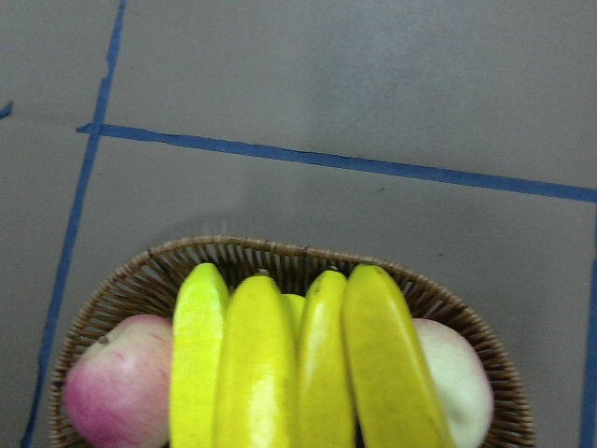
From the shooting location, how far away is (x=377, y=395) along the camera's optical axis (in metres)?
0.21

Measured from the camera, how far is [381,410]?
0.670 ft

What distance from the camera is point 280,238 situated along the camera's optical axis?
336 millimetres

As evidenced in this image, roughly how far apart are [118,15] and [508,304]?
0.40m

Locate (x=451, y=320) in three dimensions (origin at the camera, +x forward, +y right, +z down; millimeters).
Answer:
(279, 99, 63)

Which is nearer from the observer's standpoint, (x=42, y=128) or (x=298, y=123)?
(x=298, y=123)

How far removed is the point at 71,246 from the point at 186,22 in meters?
0.21

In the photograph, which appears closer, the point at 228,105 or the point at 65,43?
the point at 228,105

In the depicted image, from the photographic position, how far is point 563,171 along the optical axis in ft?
1.05

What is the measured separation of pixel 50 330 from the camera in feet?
1.14

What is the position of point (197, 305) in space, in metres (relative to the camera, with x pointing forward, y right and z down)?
(0.257, -0.061, 0.050)

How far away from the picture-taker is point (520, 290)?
1.025 feet

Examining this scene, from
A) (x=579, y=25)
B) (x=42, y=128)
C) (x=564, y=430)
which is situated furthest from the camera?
(x=42, y=128)

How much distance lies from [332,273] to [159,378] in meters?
0.12

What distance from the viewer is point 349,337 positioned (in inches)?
8.89

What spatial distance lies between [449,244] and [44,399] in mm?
337

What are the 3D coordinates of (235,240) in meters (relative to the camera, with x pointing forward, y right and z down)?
(0.292, -0.043, 0.012)

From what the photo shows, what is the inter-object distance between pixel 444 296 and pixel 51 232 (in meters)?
0.31

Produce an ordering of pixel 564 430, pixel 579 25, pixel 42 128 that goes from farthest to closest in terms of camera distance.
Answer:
pixel 42 128, pixel 579 25, pixel 564 430

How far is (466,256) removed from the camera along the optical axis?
1.048 ft

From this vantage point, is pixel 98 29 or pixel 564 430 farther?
pixel 98 29

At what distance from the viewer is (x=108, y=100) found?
368 mm

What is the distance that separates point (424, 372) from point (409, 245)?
0.13m
